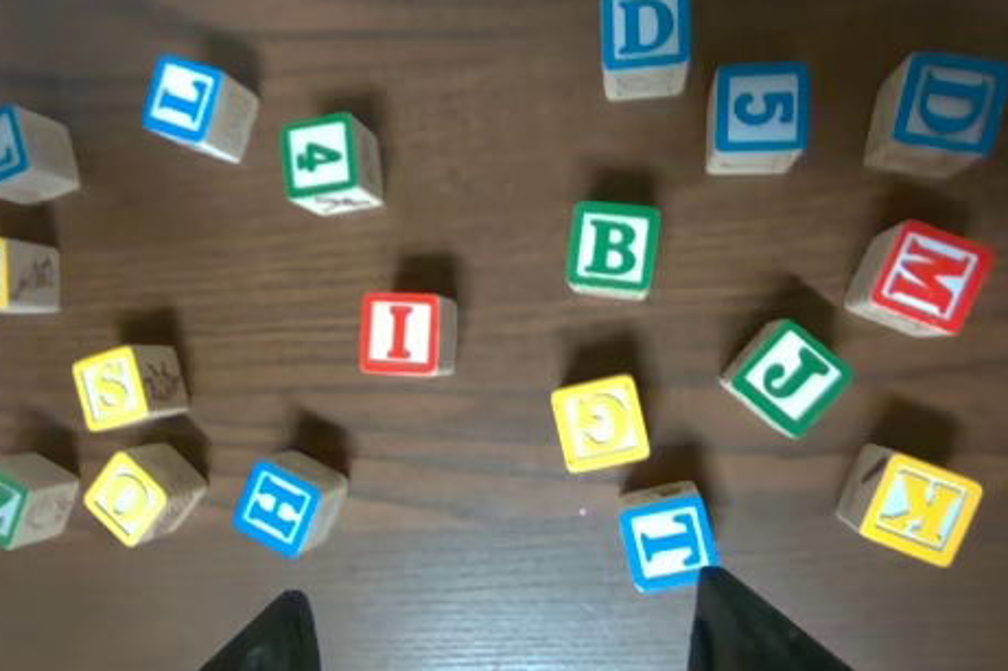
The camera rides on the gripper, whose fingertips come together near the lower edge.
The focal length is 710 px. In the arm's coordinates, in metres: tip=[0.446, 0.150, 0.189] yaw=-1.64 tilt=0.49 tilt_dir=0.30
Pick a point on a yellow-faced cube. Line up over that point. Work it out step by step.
Yellow-faced cube: at (602, 427)
Spot straight below the gripper: (580, 482)
Error right in the picture ≈ 0.010 m
Error up in the picture ≈ 0.023 m
Picture right, in the arm's axes = (cos(yaw), sin(yaw)) = (cos(-1.64), sin(-1.64)) = (-0.069, -0.998)
Picture up, in the arm's axes = (-sin(yaw), cos(yaw)) = (0.998, -0.069)
Move = error right · picture right + error up · picture up = 0.010 · (-0.069, -0.998) + 0.023 · (0.998, -0.069) = (0.022, -0.012) m
Target = tip + move = (0.446, 0.150) + (0.022, -0.012) = (0.468, 0.138) m
Length of the move = √(0.022² + (-0.012)²) = 0.025 m
Lined up already (within 0.02 m)? 0.025 ≥ 0.02, so no
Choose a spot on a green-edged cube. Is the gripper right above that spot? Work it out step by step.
Green-edged cube: at (786, 374)
Spot straight below the gripper: (580, 482)
Error right in the picture ≈ 0.072 m
Error up in the picture ≈ 0.042 m
Picture right, in the arm's axes = (cos(yaw), sin(yaw)) = (cos(-1.64), sin(-1.64)) = (-0.069, -0.998)
Picture up, in the arm's axes = (-sin(yaw), cos(yaw)) = (0.998, -0.069)
Move = error right · picture right + error up · picture up = 0.072 · (-0.069, -0.998) + 0.042 · (0.998, -0.069) = (0.037, -0.075) m
Target = tip + move = (0.446, 0.150) + (0.037, -0.075) = (0.483, 0.075) m
Length of the move = √(0.037² + (-0.075)²) = 0.084 m
Lined up (within 0.02 m)? 0.084 ≥ 0.02, so no
